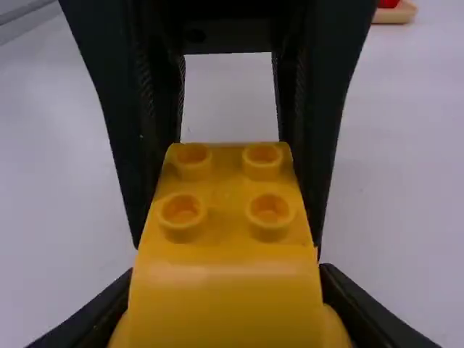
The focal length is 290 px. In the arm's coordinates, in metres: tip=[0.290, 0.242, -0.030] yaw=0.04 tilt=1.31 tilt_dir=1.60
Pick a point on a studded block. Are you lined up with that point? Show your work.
Studded block: at (225, 192)
Spot straight below the gripper: (234, 281)
Gap right in the picture ~ -0.003 m
Gap up in the picture ~ -0.002 m
Picture right, in the arm's axes = (cos(yaw), sin(yaw)) = (cos(0.04), sin(0.04)) = (0.999, 0.040)
Picture up, in the arm's axes = (-sin(yaw), cos(yaw)) = (-0.040, 0.999)
Move = gap right * picture right + gap up * picture up = -0.003 * (0.999, 0.040) + (-0.002) * (-0.040, 0.999) = (-0.003, -0.002) m
Goal = tip + move = (0.290, 0.242) + (-0.003, -0.002) = (0.287, 0.240) m
Length of the move = sqrt((-0.003)**2 + (-0.002)**2) = 0.004 m
Lined up (within 0.02 m)? 0.004 < 0.02, so yes
